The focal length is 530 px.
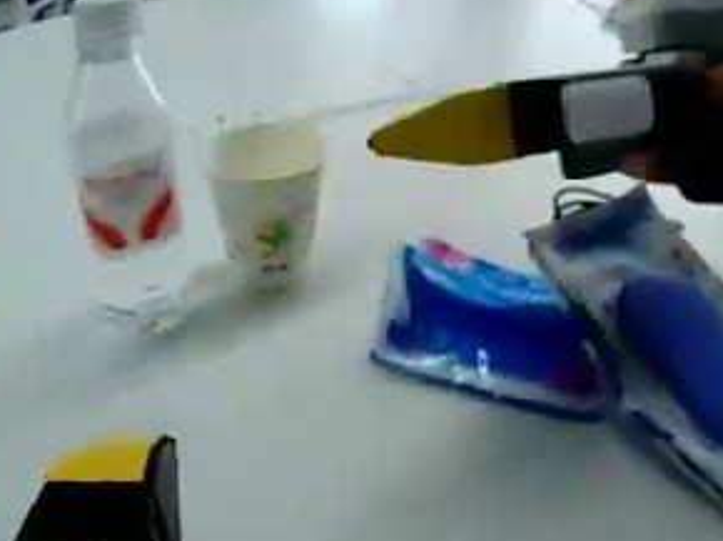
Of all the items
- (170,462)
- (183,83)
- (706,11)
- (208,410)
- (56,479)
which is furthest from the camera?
(183,83)

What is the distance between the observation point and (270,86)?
55.6 cm

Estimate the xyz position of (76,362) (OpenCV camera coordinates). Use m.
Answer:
(-0.162, 0.054, 0.263)

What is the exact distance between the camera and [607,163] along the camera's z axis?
18.7 centimetres

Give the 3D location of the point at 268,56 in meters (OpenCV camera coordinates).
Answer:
(-0.127, -0.266, 0.628)

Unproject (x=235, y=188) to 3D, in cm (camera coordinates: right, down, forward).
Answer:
(-6.5, -4.0, 26.3)

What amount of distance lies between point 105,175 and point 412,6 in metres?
0.842

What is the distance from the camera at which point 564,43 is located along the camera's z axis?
82.2 centimetres

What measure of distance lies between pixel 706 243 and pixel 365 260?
29.6cm

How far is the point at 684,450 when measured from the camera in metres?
0.209

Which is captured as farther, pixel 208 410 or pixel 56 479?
pixel 208 410

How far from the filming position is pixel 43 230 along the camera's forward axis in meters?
0.342

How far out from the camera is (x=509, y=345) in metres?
0.284

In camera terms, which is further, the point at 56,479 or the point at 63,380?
the point at 63,380

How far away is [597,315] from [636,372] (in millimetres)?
36

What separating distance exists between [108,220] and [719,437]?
31.7 cm

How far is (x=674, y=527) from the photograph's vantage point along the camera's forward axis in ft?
0.668

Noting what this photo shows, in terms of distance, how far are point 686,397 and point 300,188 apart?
0.229m

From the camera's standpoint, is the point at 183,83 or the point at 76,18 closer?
the point at 76,18

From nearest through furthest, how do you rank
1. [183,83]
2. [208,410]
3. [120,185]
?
[120,185] < [208,410] < [183,83]

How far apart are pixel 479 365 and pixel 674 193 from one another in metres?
0.319

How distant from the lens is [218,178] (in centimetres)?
26.4

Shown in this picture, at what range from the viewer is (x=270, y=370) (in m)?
0.275
